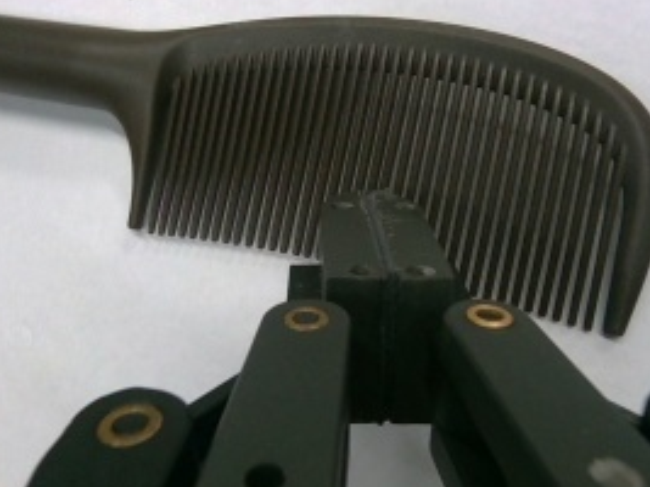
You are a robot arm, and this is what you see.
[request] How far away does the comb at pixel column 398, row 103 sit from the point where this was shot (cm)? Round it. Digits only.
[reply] 10
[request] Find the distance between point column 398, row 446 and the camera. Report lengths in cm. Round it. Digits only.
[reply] 10
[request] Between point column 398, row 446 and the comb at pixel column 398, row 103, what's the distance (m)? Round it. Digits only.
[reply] 0.07
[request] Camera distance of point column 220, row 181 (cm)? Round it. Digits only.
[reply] 11
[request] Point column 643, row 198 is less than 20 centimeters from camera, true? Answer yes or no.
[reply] yes
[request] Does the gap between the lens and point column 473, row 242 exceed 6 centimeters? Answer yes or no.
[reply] yes
